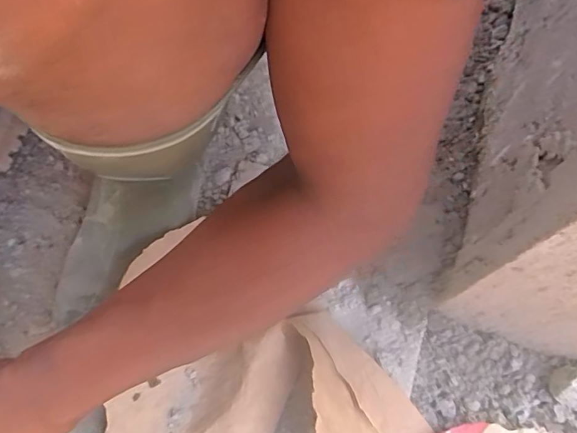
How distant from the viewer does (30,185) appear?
48.5 cm

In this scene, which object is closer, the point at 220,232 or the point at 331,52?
the point at 331,52

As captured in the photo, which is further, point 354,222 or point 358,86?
point 354,222

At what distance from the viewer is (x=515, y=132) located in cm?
41.0

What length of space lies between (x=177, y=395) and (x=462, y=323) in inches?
10.51

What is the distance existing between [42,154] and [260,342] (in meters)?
0.308

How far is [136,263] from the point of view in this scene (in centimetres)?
41.5

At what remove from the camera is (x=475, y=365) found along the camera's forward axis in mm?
472

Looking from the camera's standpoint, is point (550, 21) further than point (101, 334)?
Yes

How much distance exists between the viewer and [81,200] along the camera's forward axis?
0.497 m

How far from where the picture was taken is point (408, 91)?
7.23 inches

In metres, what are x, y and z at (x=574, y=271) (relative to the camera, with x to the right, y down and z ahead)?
(0.172, 0.033, 0.317)

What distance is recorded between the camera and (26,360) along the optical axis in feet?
0.953

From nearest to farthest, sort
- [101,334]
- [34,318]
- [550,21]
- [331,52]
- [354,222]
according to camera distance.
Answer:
[331,52], [354,222], [101,334], [550,21], [34,318]

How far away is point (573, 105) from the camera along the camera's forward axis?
12.50 inches

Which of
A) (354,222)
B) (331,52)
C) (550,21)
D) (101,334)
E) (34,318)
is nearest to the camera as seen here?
(331,52)

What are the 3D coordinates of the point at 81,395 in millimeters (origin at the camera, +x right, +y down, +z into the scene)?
(-125, 106, 287)

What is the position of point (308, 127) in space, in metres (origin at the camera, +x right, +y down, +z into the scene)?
(0.007, -0.038, 0.211)

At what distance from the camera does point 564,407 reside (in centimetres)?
46.3

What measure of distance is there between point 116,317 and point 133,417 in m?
0.172

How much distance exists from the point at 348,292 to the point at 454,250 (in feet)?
0.346

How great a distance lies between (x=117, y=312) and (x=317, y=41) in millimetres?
196

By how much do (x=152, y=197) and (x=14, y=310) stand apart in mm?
178
